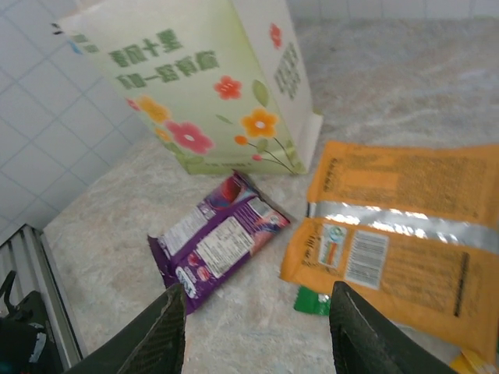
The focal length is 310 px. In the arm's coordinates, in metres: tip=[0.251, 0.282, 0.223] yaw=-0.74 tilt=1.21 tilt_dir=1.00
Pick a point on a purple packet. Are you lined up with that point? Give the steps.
Purple packet: at (218, 241)
Going straight down, the gripper lands: below the picture
Offset right in the picture ≈ -0.128 m
Offset up in the picture ≈ 0.153 m
Picture right, in the arm's axes = (cos(yaw), sin(yaw)) = (cos(-0.74), sin(-0.74)) = (0.738, -0.674)
Picture up, in the arm's axes = (-sin(yaw), cos(yaw)) = (0.674, 0.738)
Move = offset right × picture right + offset up × picture up = -0.128 × (0.738, -0.674) + 0.153 × (0.674, 0.738) = (0.009, 0.199) m
New position = tip + move = (0.251, 0.282) + (0.009, 0.199) = (0.260, 0.481) m
Length of the move = √(0.009² + 0.199²) = 0.199 m
Lined up (within 0.02 m)? 0.199 ≥ 0.02, so no
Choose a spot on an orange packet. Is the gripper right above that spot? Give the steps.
Orange packet: at (395, 237)
Going straight down, the gripper lands: below the picture
Offset right in the picture ≈ 0.055 m
Offset up in the picture ≈ 0.097 m
Picture right, in the arm's axes = (cos(yaw), sin(yaw)) = (cos(-0.74), sin(-0.74)) = (0.738, -0.674)
Picture up, in the arm's axes = (-sin(yaw), cos(yaw)) = (0.674, 0.738)
Move = offset right × picture right + offset up × picture up = 0.055 × (0.738, -0.674) + 0.097 × (0.674, 0.738) = (0.106, 0.035) m
New position = tip + move = (0.251, 0.282) + (0.106, 0.035) = (0.357, 0.317) m
Length of the move = √(0.106² + 0.035²) = 0.112 m
Lined up (within 0.02 m)? 0.112 ≥ 0.02, so no
